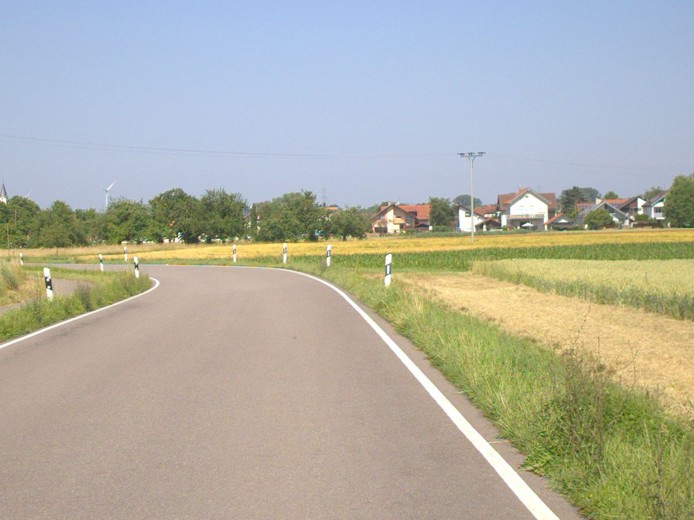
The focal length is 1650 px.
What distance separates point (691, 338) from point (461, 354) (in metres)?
12.6

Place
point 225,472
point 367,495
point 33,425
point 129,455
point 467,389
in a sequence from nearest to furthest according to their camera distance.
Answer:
1. point 367,495
2. point 225,472
3. point 129,455
4. point 33,425
5. point 467,389

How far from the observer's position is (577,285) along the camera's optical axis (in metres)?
51.9

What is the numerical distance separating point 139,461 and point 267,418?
2.64 metres

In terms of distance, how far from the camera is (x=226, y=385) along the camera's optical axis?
53.8 feet

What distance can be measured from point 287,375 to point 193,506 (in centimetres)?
833

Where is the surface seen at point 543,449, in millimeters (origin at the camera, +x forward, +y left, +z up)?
(10968, -1303, -1246)

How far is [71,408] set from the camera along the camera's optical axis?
48.1ft

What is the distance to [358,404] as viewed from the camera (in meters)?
14.6

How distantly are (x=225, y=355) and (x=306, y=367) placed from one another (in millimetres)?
1935

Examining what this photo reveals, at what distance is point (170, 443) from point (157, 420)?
1600 millimetres

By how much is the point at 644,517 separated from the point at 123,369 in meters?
11.3

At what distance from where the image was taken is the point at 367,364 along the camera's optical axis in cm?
1890

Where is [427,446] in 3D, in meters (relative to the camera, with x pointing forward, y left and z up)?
(11.73, -0.57, -1.31)

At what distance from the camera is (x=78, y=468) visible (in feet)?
35.1

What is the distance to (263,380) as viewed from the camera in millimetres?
16847

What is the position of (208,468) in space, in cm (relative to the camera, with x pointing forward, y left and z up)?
(1065, 89, -134)

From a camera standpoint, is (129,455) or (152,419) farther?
(152,419)

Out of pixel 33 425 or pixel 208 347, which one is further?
pixel 208 347

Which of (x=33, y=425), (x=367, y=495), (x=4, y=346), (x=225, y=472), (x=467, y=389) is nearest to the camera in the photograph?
(x=367, y=495)

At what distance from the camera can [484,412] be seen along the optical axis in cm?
1405

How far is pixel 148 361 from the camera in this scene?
63.9 ft

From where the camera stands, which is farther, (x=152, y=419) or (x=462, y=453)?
(x=152, y=419)
